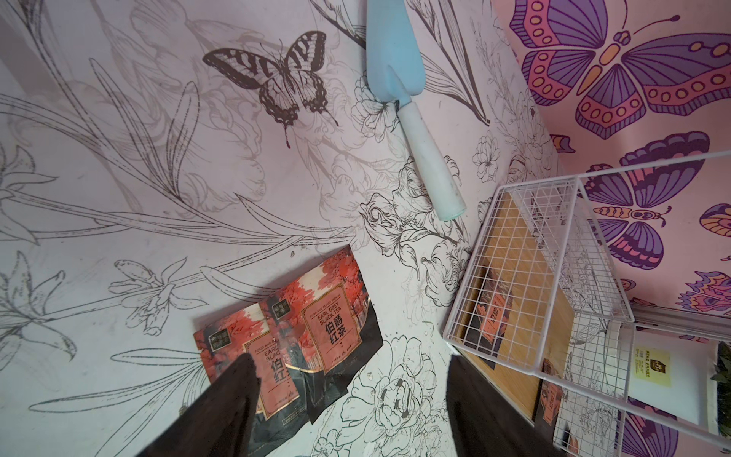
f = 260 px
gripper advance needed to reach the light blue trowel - 20.2 cm.
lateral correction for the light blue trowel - Right by 3.7 cm.
